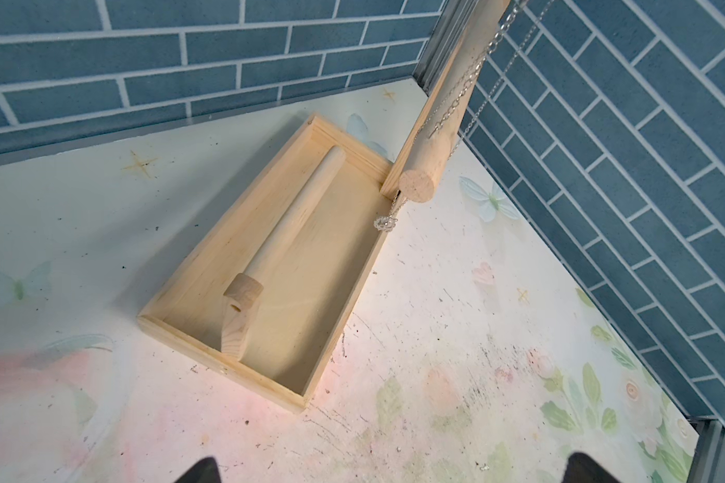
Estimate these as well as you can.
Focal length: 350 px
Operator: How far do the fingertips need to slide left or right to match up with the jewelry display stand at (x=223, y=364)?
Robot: left: 137 millimetres
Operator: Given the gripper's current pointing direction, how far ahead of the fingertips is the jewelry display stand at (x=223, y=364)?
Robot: 156 millimetres
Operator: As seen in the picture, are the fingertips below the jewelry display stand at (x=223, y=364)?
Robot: yes
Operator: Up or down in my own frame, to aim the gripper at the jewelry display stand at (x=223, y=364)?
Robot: down
